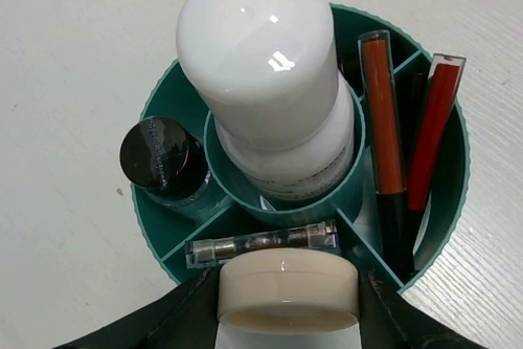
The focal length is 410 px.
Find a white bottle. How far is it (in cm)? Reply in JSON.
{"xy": [270, 69], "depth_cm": 8.5}
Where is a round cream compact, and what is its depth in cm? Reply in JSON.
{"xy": [288, 300], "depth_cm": 12.6}
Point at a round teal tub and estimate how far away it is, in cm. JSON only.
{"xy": [461, 174], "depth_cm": 17.2}
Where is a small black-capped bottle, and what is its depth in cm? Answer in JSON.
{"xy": [163, 155], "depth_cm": 16.5}
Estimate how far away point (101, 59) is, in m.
0.31
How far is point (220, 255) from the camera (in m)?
0.18
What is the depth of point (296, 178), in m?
0.13
